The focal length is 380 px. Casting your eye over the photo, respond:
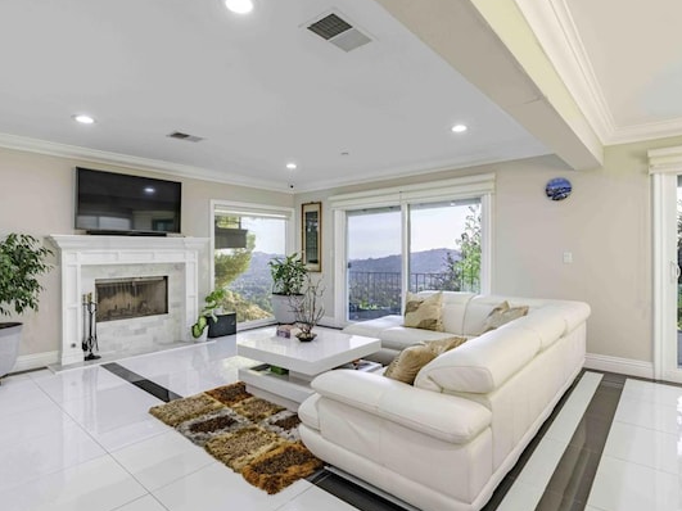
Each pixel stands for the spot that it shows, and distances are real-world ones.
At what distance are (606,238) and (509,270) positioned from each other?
1050mm

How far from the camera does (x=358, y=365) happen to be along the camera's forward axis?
140 inches

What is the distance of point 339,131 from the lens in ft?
12.8

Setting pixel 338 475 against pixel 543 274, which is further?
pixel 543 274

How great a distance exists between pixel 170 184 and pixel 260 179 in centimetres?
155

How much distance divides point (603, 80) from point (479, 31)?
6.35 feet

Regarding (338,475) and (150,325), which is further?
(150,325)

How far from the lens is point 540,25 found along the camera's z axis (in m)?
1.96

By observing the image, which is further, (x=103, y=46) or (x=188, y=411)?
(x=188, y=411)

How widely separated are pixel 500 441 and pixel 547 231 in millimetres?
3218

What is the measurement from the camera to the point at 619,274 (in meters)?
3.97

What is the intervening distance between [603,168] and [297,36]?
3.59 meters

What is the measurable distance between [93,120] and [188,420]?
9.41 feet

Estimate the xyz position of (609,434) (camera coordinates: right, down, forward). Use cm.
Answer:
(189, 126, 267)

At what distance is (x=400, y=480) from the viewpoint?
1789mm

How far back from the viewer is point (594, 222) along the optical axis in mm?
4087

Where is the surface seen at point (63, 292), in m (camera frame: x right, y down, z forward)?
(-3.20, 0.42, 4.30)

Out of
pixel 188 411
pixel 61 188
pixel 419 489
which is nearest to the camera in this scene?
pixel 419 489

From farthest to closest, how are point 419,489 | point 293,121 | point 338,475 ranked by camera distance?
point 293,121, point 338,475, point 419,489

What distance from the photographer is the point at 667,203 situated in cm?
375

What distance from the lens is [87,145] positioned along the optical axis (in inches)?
171

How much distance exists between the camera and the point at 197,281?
5.52 meters

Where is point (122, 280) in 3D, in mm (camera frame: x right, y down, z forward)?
(-2906, 331, 4974)
